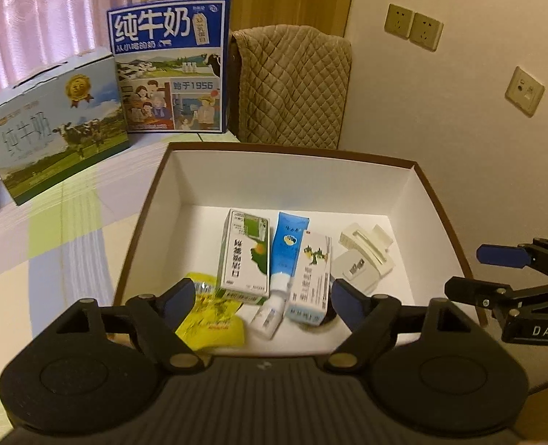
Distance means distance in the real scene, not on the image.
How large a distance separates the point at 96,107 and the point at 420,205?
1.783 ft

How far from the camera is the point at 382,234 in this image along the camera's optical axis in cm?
35.8

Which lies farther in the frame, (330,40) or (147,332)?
(330,40)

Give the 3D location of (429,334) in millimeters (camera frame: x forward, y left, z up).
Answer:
(67, -47, -33)

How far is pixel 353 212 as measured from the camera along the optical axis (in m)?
0.427

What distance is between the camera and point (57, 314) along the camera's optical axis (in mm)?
258

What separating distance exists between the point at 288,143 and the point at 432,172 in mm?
438

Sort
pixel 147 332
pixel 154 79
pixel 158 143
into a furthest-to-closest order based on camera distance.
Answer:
1. pixel 158 143
2. pixel 154 79
3. pixel 147 332

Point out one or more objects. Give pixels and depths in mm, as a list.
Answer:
- blue tube (288,247): 364 mm
- yellow sachet (209,320): 271 mm
- green-and-white medicine box (243,257): 312 mm
- white-and-blue carton (309,276): 285 mm
- open box (271,182): 370 mm
- pastel checked tablecloth (71,247): 324 mm

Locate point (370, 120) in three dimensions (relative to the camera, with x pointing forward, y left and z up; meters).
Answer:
(0.783, -0.310, 0.321)

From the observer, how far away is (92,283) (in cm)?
29.9

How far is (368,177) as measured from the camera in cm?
36.6

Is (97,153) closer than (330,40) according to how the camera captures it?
Yes

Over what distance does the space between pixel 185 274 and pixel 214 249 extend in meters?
0.053

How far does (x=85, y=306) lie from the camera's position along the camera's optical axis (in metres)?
0.078

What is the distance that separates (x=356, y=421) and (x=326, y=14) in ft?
2.828

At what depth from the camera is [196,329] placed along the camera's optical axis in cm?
26.1

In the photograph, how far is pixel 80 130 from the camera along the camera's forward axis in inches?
14.71
